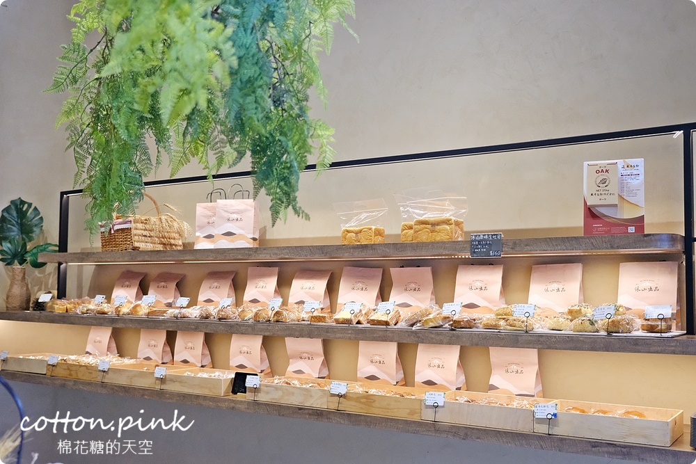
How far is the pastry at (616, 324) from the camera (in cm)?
237.5
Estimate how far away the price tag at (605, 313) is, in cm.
225.3
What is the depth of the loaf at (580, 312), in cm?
246.7
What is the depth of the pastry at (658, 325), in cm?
206.6
